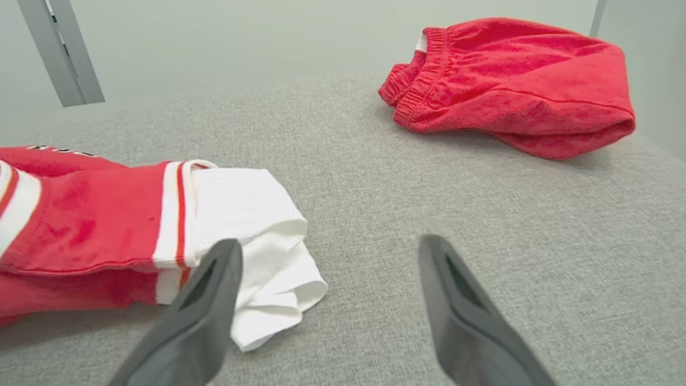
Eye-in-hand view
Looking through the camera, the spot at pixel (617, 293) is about 23.0 centimetres away.
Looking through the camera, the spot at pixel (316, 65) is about 84.0 centimetres away.
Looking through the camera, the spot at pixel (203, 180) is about 21.5 centimetres away.
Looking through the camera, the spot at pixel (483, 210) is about 27.8 centimetres away.
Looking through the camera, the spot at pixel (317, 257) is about 24.4 centimetres away.
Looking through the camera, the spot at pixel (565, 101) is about 30.6 centimetres away.
